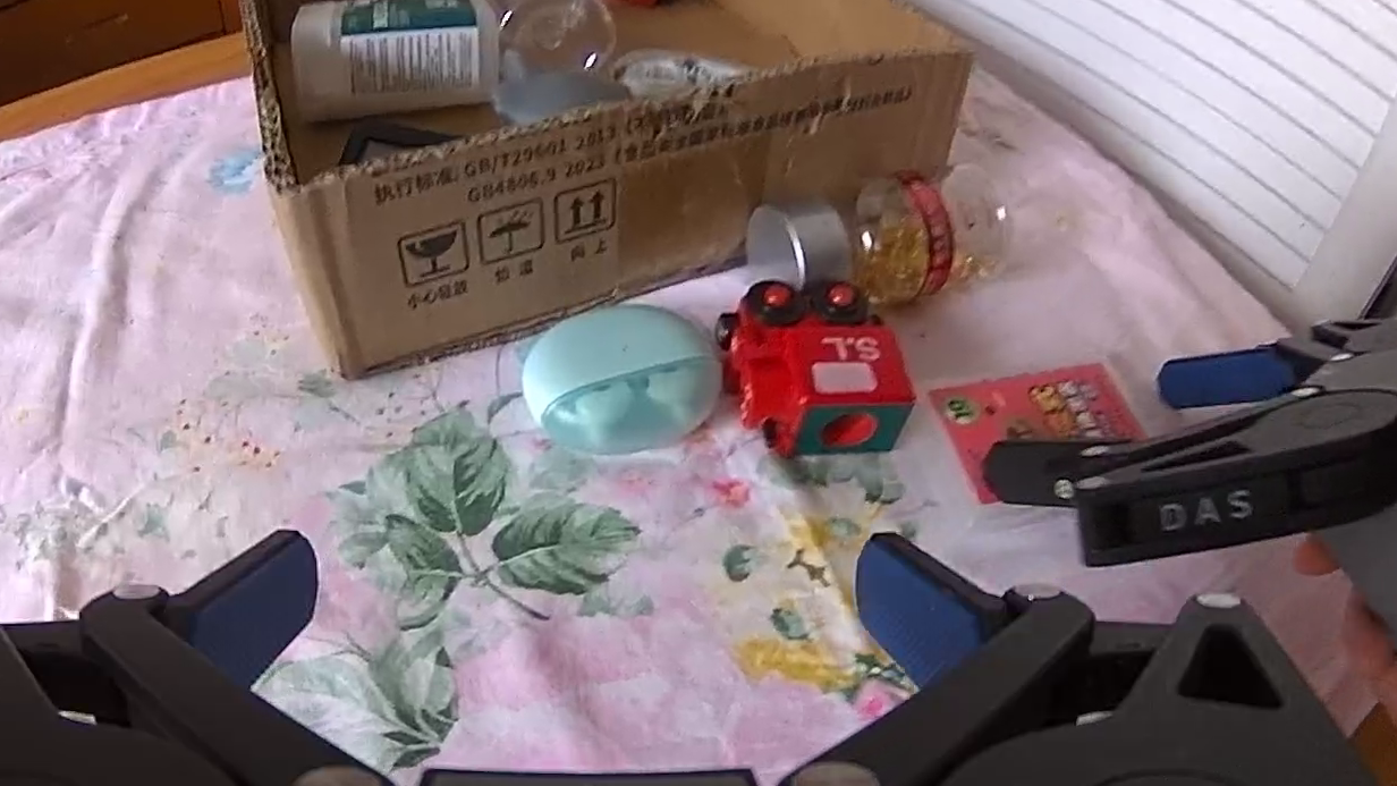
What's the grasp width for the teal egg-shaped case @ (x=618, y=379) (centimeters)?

It measures about 6 cm.

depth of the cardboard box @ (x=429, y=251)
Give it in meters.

Its depth is about 0.24 m.

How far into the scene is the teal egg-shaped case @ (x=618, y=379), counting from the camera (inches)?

It's roughly 10 in from the lens.

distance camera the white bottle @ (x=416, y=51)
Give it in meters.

The depth is 0.32 m.

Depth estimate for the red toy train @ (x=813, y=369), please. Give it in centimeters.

24 cm or so.

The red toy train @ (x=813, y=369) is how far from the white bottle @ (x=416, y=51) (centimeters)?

I get 20 cm.

